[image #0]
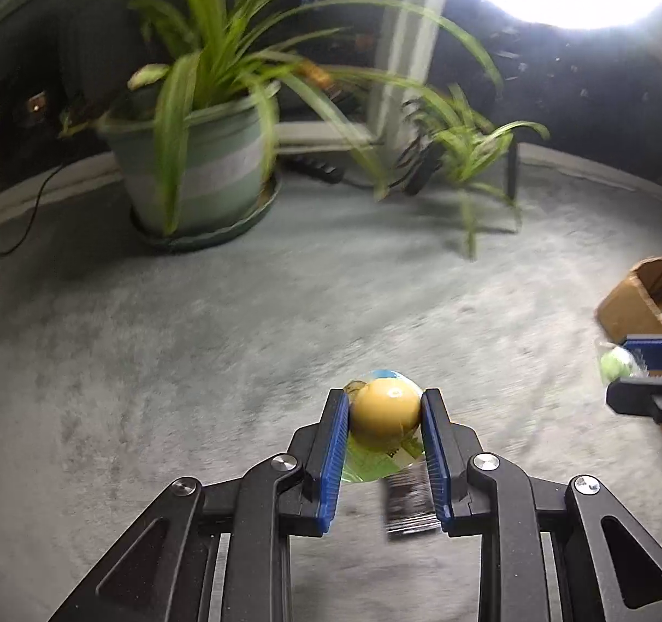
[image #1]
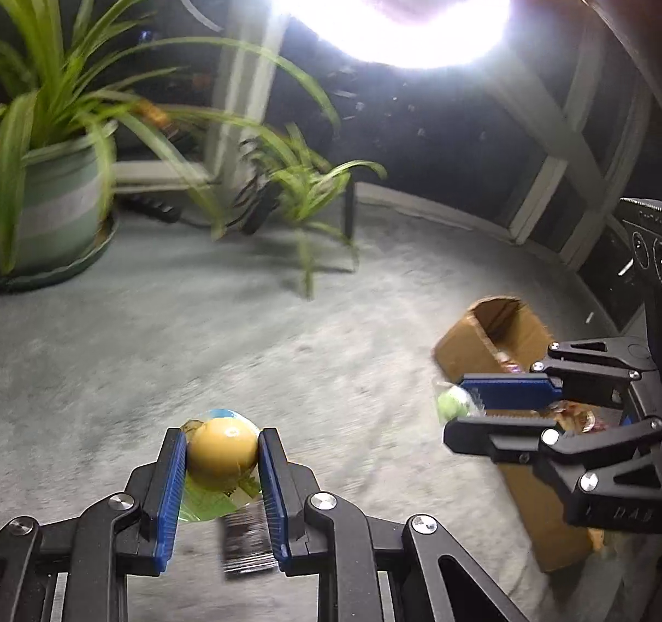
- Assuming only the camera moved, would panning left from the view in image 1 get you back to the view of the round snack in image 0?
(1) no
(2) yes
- 2
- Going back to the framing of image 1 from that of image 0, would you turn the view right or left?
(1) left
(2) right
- 2
